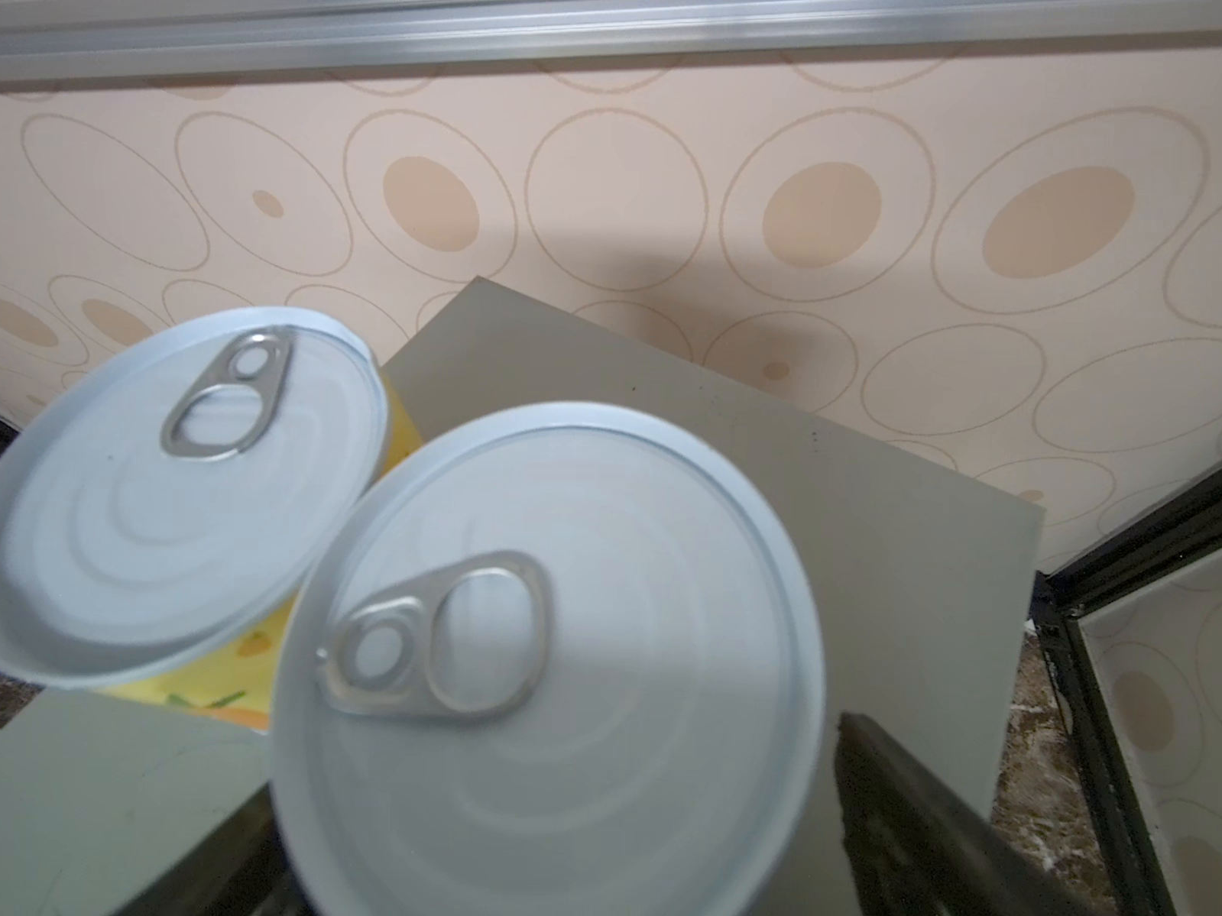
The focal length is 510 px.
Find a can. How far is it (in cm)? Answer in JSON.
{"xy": [547, 723], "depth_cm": 6.7}
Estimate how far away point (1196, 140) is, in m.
0.220
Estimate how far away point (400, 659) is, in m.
0.074
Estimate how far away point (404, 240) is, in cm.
33.4
